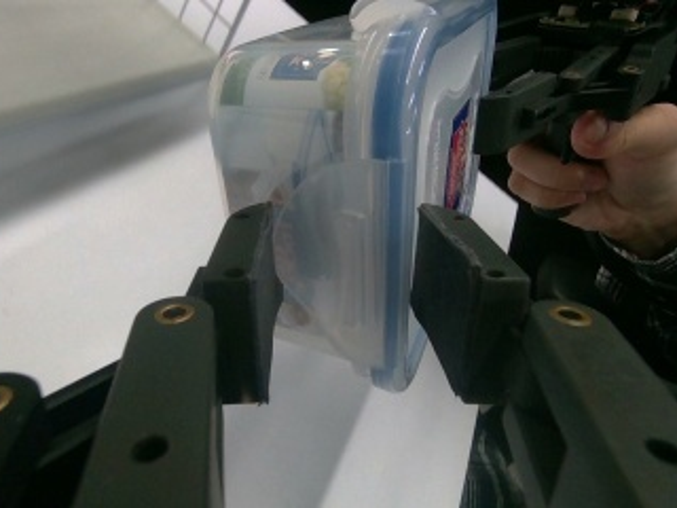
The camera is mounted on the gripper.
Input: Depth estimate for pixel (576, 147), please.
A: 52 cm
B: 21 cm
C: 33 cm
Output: B
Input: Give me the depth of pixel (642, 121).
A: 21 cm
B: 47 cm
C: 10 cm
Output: A
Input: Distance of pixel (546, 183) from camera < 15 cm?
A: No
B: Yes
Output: A
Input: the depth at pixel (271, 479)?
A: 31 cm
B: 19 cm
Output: B
